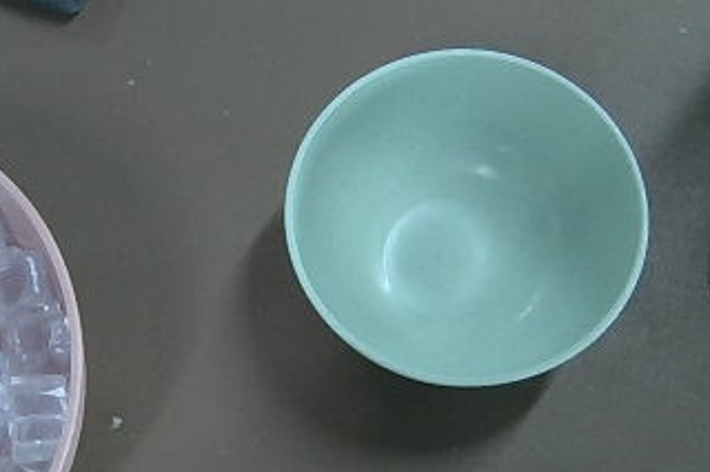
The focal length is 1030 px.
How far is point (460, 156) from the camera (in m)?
0.431
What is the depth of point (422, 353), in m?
0.407
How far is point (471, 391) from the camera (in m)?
0.425
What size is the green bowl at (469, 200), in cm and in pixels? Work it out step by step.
True size: about 13.4 cm
Edge pixels: (285, 217), (646, 217)
Size in the image = 646 - 285 = 361 px
